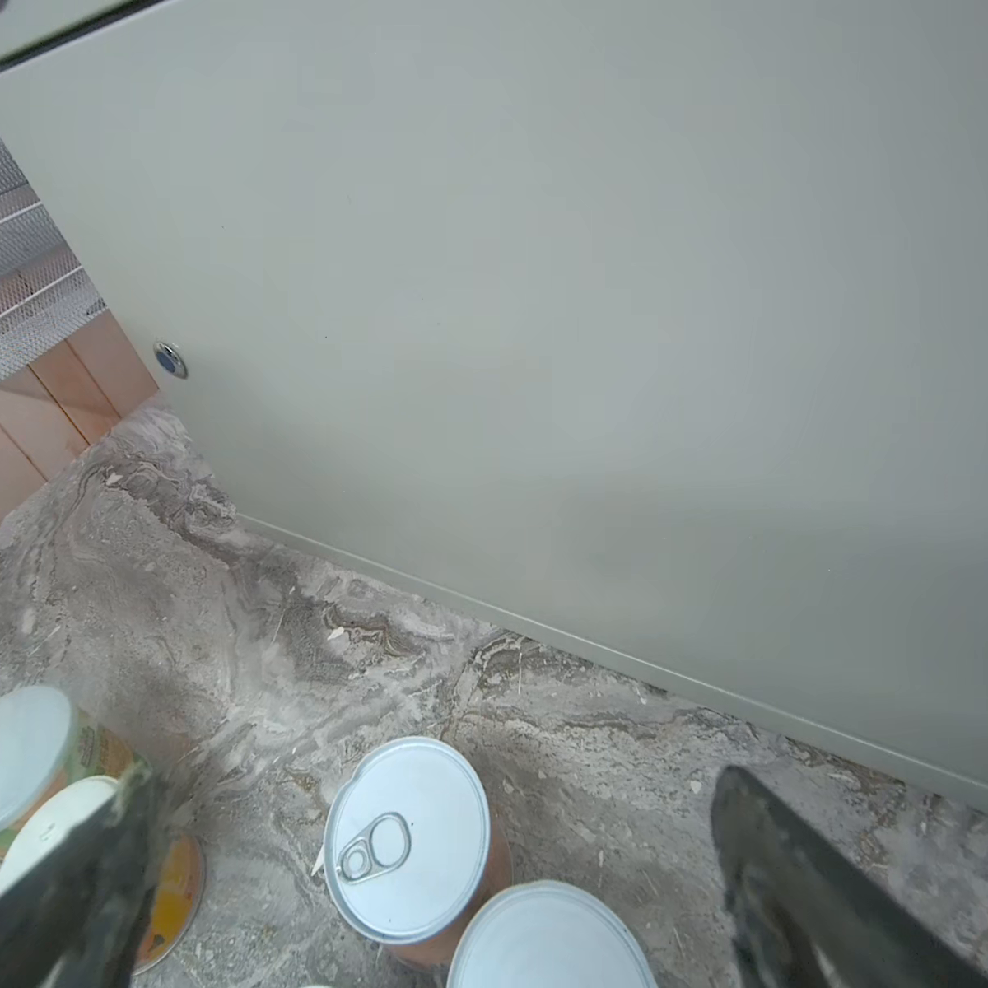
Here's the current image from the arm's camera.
<question>Estimate the vertical offset, in the gripper's own frame, from the end-effector axis to the pull-tab can at (x=416, y=859).
1: 15 cm up
2: 15 cm down</question>
<answer>2</answer>
<question>how far away is the pull-tab can at (x=416, y=859) from the camera in this shot
1: 41 cm
2: 7 cm
3: 23 cm
4: 13 cm</question>
<answer>3</answer>
